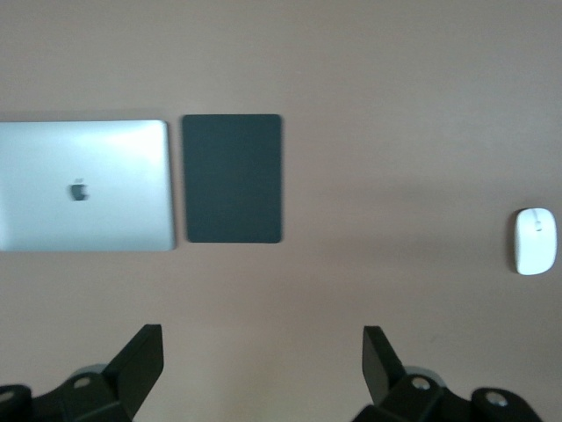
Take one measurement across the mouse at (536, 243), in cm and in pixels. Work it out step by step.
Real size ≈ 10.9 cm
Opposite edges: (536, 208), (536, 273)
Size in pixels = 273 - 208 = 65 px
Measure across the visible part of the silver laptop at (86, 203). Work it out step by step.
Real size ≈ 21.1 cm
Opposite edges: (86, 122), (87, 250)
Size in pixels = √((87 - 86)² + (250 - 122)²) = 128 px
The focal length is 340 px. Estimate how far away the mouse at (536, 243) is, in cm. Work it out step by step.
Distance from the camera = focal length × real size / size in pixels = 340 × 10.9 / 65 = 57.0 cm
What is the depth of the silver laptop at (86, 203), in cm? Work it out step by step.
Distance from the camera = focal length × real size / size in pixels = 340 × 21.1 / 128 = 56.0 cm
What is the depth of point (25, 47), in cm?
52.0
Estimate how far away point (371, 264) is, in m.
0.576
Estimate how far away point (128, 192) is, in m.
0.551
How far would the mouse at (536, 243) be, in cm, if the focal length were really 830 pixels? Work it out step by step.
Distance from the camera = focal length × real size / size in pixels = 830 × 10.9 / 65 = 139.2 cm
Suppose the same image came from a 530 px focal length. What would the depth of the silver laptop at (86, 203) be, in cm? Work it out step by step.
Distance from the camera = focal length × real size / size in pixels = 530 × 21.1 / 128 = 87.4 cm
